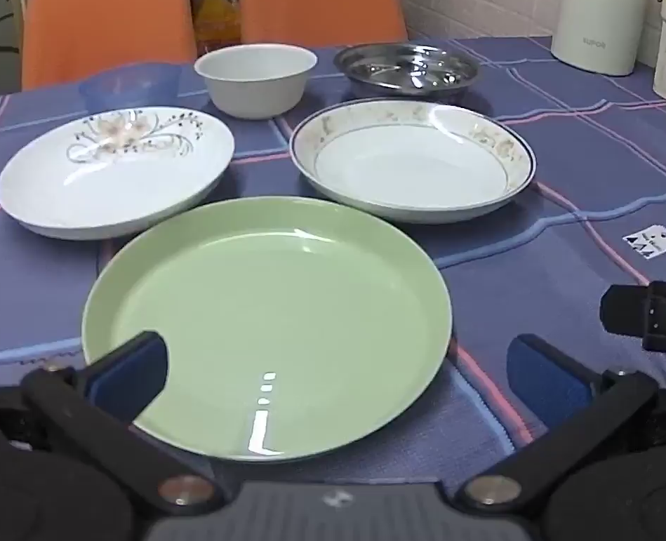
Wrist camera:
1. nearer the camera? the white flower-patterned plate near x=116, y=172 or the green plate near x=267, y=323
the green plate
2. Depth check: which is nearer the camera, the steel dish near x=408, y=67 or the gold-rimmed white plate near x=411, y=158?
the gold-rimmed white plate
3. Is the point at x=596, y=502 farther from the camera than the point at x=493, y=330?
no
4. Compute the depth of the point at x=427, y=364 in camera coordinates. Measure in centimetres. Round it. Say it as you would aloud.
twenty-three centimetres
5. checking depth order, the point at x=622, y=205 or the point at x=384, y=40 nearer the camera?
the point at x=622, y=205
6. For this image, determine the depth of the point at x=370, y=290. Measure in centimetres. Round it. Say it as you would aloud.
twenty-eight centimetres
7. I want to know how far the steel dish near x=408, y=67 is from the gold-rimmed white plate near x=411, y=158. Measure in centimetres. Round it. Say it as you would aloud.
sixteen centimetres
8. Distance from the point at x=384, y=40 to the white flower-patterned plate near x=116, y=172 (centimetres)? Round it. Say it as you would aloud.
eighty-seven centimetres
